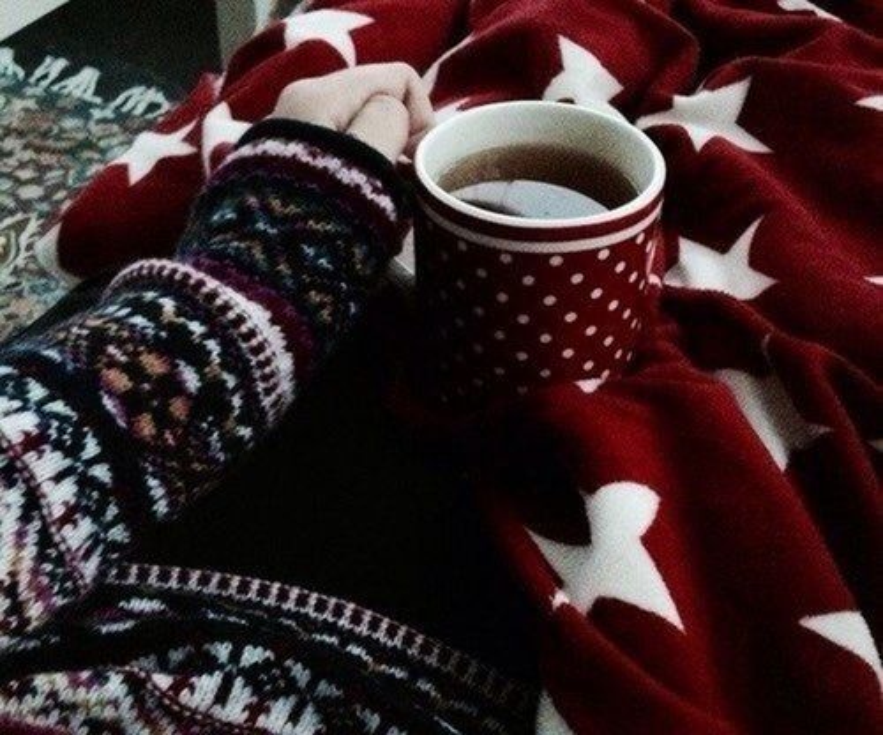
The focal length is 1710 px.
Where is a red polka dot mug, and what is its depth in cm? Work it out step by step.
Pixel: (534, 264)
Endpoints: (491, 398), (573, 105)
Apparent size = √((573 - 491)² + (398 - 105)²) = 304 px
Physical size ≈ 10.4 cm
Distance from the camera = focal length · physical size / apparent size = 1710 · 10.4 / 304 = 58.5 cm
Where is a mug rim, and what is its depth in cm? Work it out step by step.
Pixel: (528, 221)
Endpoints: (414, 163), (664, 177)
Apparent size = √((664 - 414)² + (177 - 163)²) = 250 px
Physical size ≈ 8.3 cm
Distance from the camera = focal length · physical size / apparent size = 1710 · 8.3 / 250 = 56.8 cm
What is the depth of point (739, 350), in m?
0.652
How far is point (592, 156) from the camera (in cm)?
61.0
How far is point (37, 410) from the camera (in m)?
0.552
